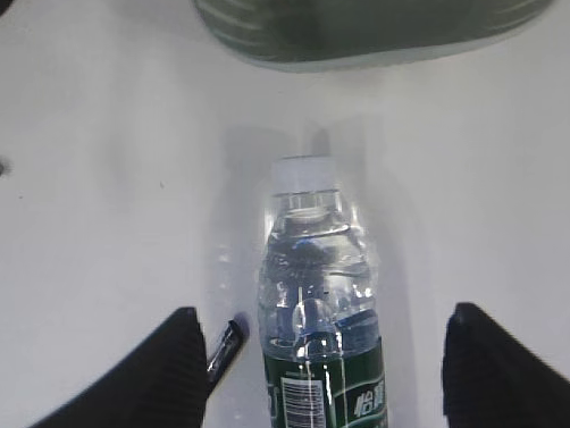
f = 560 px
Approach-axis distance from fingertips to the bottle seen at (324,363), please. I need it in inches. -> 4.2 in.
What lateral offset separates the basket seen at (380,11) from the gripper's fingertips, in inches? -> 1.4 in right.
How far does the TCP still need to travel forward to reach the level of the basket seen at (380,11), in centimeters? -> 20.6 cm.
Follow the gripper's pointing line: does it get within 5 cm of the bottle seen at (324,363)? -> No.
